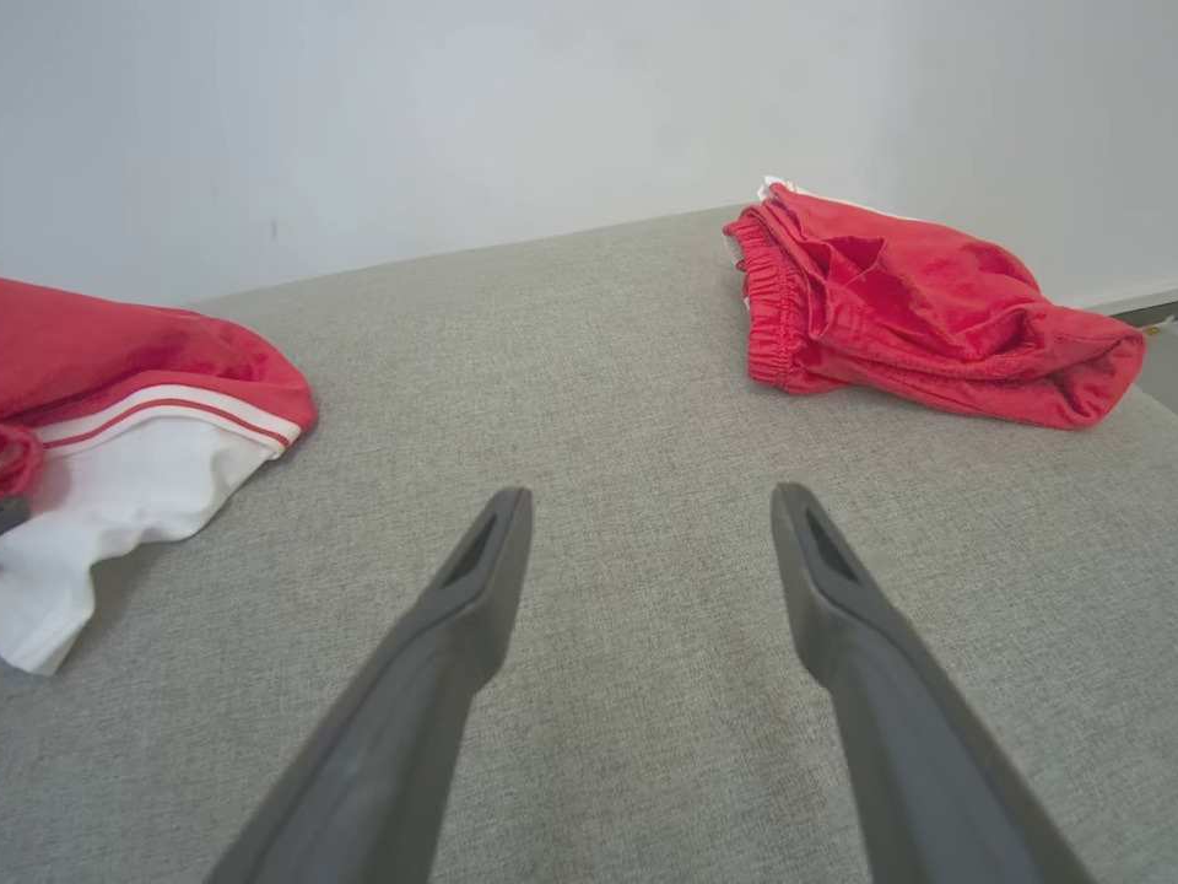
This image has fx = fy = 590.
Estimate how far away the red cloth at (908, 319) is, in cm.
23.7
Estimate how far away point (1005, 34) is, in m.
0.570
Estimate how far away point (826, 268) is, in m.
0.254
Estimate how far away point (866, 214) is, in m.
0.321
